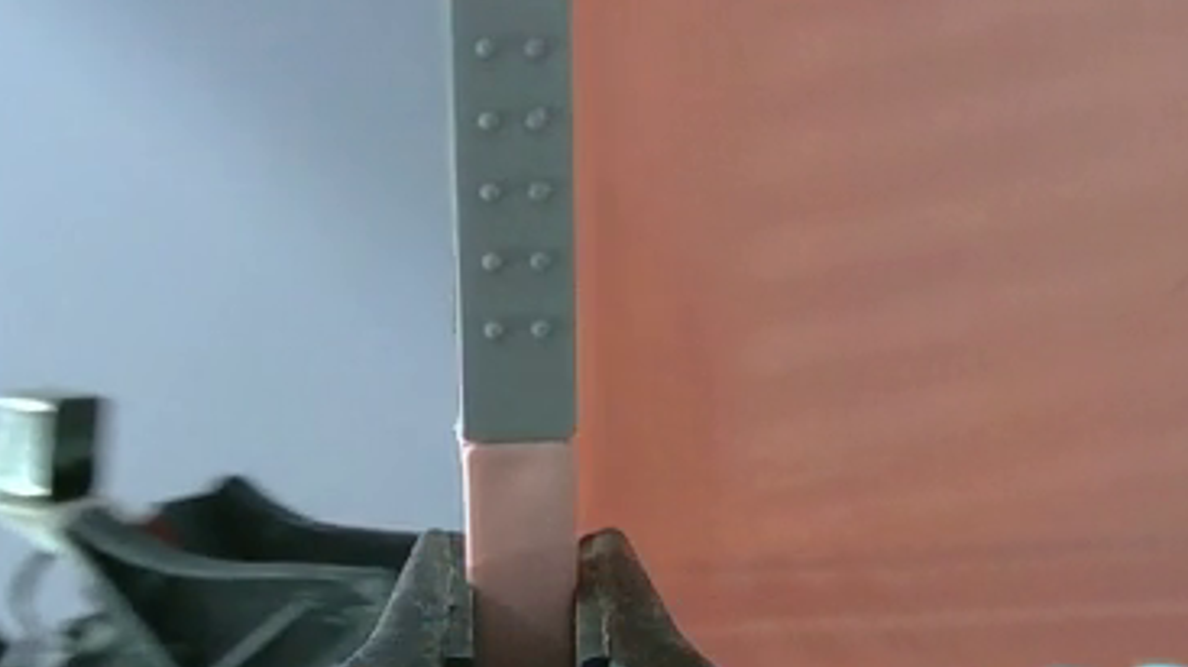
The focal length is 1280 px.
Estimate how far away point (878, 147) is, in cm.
21.4
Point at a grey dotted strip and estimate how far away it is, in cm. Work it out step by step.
Location: (532, 302)
Edges: (452, 32), (569, 30)
Apparent size = √((569 - 452)² + (32 - 30)²) = 117 px
True size ≈ 1.0 cm
Distance = focal length · true size / apparent size = 1280 · 1.0 / 117 = 10.9 cm
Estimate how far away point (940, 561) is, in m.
0.227
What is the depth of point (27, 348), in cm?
79.0
